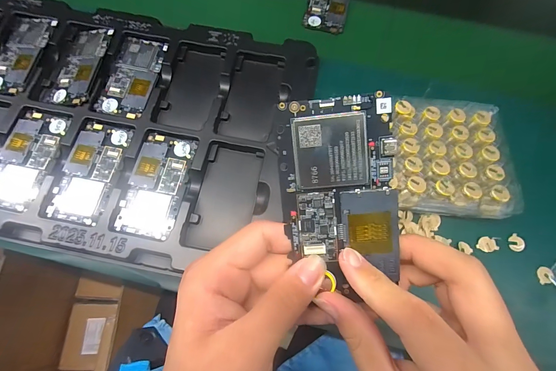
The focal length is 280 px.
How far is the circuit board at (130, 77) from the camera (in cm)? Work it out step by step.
Edge pixels: (149, 39), (115, 114)
Physical size ≈ 11.3 cm
Size in the image = √((149 − 115)² + (114 − 39)²) = 82 px
Distance = focal length × physical size ÷ size in the image = 280 × 11.3 ÷ 82 = 38.6 cm
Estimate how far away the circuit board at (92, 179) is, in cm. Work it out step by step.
Edge pixels: (108, 123), (68, 222)
Physical size ≈ 13.0 cm
Size in the image = √((108 − 68)² + (222 − 123)²) = 107 px
Distance = focal length × physical size ÷ size in the image = 280 × 13.0 ÷ 107 = 34.0 cm
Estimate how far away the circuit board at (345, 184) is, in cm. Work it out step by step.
Edge pixels: (338, 96), (358, 302)
Physical size ≈ 12.4 cm
Size in the image = √((358 − 338)² + (302 − 96)²) = 207 px
Distance = focal length × physical size ÷ size in the image = 280 × 12.4 ÷ 207 = 16.8 cm
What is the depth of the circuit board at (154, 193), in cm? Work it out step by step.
Edge pixels: (171, 136), (140, 236)
Physical size ≈ 12.8 cm
Size in the image = √((171 − 140)² + (236 − 136)²) = 105 px
Distance = focal length × physical size ÷ size in the image = 280 × 12.8 ÷ 105 = 34.1 cm
